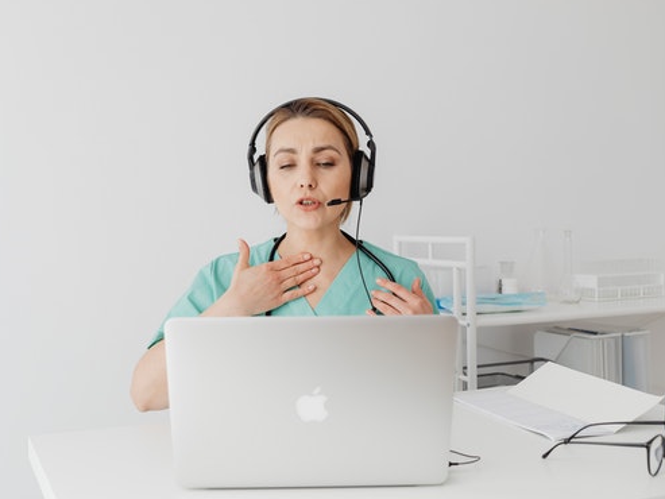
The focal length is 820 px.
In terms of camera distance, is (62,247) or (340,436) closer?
(340,436)

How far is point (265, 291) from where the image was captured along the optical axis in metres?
1.47

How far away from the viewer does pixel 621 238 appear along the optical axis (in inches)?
133

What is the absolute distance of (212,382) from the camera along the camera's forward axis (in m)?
1.03

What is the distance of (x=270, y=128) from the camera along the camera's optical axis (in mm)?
1618

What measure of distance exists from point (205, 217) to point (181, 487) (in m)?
1.59

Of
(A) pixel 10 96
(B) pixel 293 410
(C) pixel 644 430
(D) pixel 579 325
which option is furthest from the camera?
(D) pixel 579 325

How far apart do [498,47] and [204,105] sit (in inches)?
46.5

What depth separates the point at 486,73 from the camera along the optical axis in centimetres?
307

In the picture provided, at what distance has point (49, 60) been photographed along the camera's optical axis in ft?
7.83

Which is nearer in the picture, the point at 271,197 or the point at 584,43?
the point at 271,197

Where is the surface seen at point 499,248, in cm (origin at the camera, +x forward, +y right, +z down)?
(311, 63, 0)

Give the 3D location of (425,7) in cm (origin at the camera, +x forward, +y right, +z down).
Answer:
(295, 33, -87)

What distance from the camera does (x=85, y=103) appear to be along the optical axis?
95.9 inches

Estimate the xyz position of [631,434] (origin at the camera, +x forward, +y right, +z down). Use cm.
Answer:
(136, 49, 31)

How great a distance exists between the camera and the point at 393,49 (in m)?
2.89

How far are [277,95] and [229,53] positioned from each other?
0.67 feet

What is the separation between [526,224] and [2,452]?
6.60 feet

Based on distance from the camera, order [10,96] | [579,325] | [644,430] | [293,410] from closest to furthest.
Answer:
1. [293,410]
2. [644,430]
3. [10,96]
4. [579,325]

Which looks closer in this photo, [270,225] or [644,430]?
[644,430]

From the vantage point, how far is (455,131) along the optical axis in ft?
9.89

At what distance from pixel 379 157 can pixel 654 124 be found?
4.27ft

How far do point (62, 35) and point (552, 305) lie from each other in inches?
73.1
